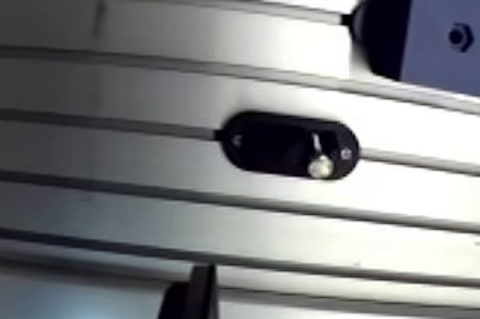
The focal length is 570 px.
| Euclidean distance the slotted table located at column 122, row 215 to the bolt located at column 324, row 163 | 16.6 cm |
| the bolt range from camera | 39.1 cm |
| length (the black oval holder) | 11.3 cm |
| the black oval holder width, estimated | 4.5 cm |
